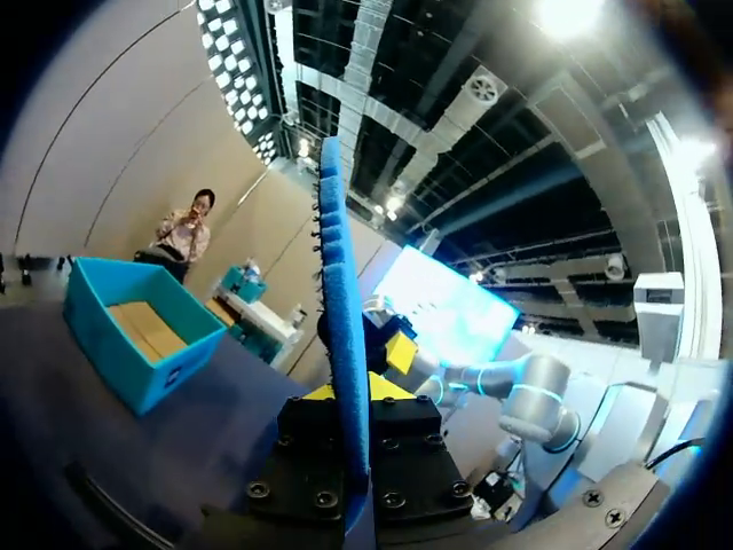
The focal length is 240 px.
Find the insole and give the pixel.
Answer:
(341, 321)

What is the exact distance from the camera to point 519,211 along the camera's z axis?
162.67 inches

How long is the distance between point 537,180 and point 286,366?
4647 mm

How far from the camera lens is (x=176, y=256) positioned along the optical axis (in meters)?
1.438

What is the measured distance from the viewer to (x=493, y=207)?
14.224ft

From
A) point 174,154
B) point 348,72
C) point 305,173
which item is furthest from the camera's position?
point 305,173

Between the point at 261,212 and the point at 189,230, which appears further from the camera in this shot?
the point at 261,212

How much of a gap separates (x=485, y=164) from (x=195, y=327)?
16.293 ft

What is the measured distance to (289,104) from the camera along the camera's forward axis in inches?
179.73

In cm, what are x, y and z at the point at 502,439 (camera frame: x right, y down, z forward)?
(162.8, 186.8, 205.4)

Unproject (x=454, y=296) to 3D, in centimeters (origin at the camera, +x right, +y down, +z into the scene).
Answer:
(65.4, 11.2, 167.5)

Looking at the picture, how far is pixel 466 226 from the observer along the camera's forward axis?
536.9 cm

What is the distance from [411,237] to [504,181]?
360.8cm

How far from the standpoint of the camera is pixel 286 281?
2282 millimetres

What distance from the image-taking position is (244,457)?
363mm

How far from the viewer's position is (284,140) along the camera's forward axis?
5.883 meters

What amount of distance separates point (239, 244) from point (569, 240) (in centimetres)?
563.4

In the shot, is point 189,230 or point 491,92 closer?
point 189,230
